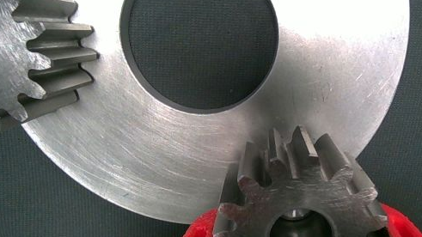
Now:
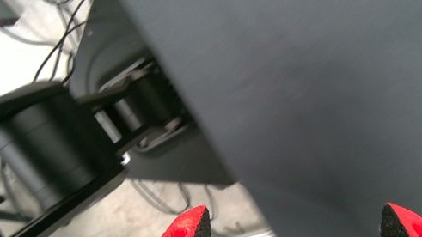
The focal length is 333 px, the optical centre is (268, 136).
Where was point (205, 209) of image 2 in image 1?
on the gripper
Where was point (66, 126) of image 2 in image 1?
out of view
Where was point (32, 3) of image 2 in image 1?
out of view
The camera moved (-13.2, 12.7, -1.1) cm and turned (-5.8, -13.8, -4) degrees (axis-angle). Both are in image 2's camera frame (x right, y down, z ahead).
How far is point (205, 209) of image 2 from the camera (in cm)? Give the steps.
Match in image 1: it moves with the camera, so can't triangulate
Depth ≈ 8.9 cm
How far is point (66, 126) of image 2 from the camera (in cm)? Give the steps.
Match in image 1: out of view, so can't triangulate
Depth ≈ 44.5 cm
